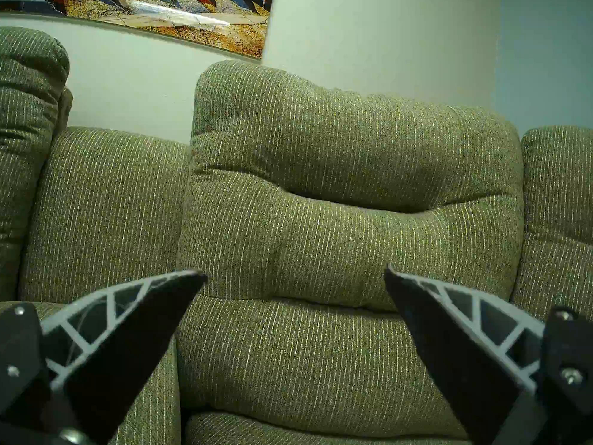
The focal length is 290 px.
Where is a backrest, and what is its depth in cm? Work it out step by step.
Position in the image: (315, 188)
Endpoints: (320, 431), (368, 97)
Size in the image = sqrt((368 - 320)^2 + (431 - 97)^2) = 337 px
Physical size: about 61.0 cm
Distance = focal length * physical size / size in the image = 290 * 61.0 / 337 = 52.5 cm
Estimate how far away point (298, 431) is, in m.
0.429
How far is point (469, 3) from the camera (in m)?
1.175
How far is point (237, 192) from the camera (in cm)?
51.6
